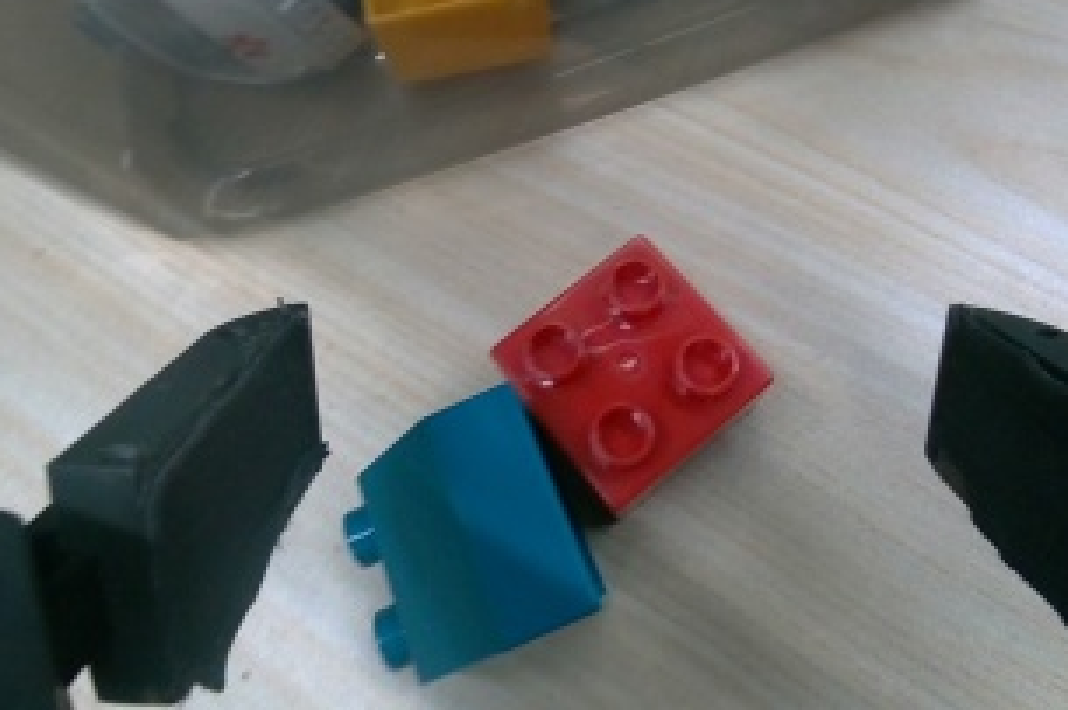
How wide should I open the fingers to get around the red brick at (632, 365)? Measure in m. Just about 0.032 m.
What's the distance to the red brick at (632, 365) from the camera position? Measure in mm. Roughly 116 mm from the viewpoint.
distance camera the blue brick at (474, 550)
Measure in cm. Depth: 9.7 cm.
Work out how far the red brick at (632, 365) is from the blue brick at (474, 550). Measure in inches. Looks like 1.4 in.
